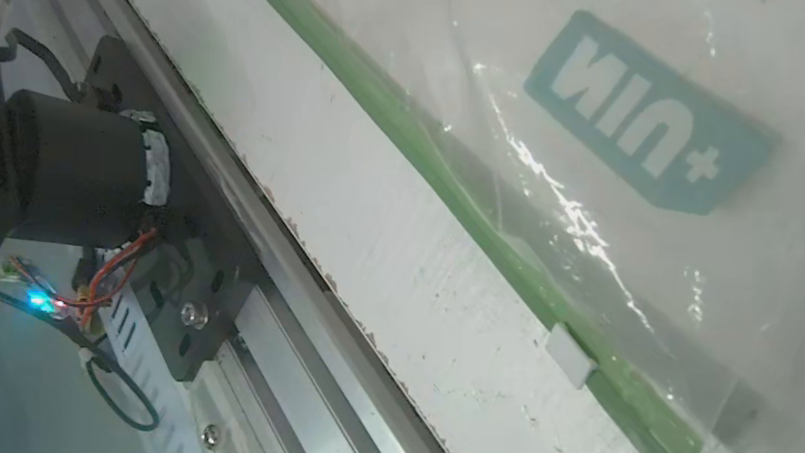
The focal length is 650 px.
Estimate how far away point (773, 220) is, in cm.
14.1
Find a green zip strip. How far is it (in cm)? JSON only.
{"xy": [663, 438], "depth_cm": 15.4}
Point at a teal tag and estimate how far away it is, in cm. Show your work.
Location: (657, 128)
Edge pixels: (544, 54), (737, 186)
Size in the image = √((737 - 544)² + (186 - 54)²) = 234 px
Real size ≈ 5.9 cm
Depth = focal length · real size / size in the image = 650 · 5.9 / 234 = 16.4 cm
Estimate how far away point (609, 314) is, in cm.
16.4
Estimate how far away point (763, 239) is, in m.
0.142
